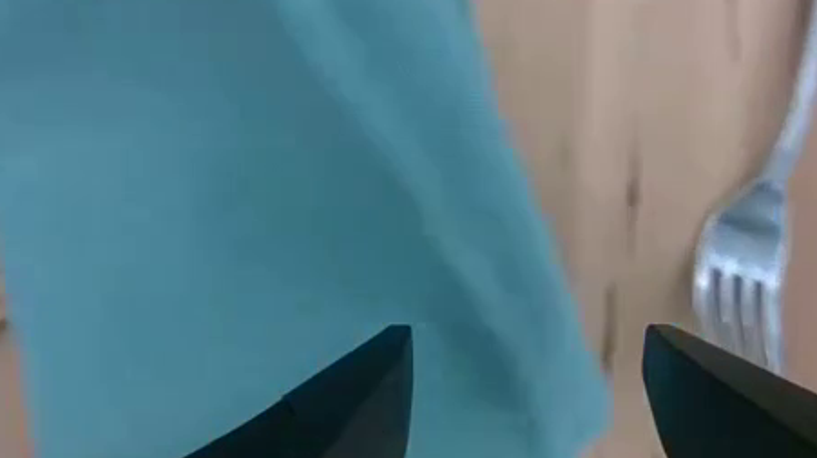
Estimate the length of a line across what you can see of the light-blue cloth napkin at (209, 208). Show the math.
Physical size ≈ 12.9 cm
Edges: (3, 272), (498, 120)
Apparent size = √((498 − 3)² + (272 − 120)²) = 518 px
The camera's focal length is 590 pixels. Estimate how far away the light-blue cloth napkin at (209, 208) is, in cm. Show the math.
Distance = focal length × physical size ÷ apparent size = 590 × 12.9 ÷ 518 = 14.7 cm
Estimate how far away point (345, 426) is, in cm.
6.7
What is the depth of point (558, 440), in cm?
16.5
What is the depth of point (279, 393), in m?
0.151
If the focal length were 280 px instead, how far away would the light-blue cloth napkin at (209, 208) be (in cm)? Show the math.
Distance = focal length × physical size ÷ apparent size = 280 × 12.9 ÷ 518 = 7.0 cm
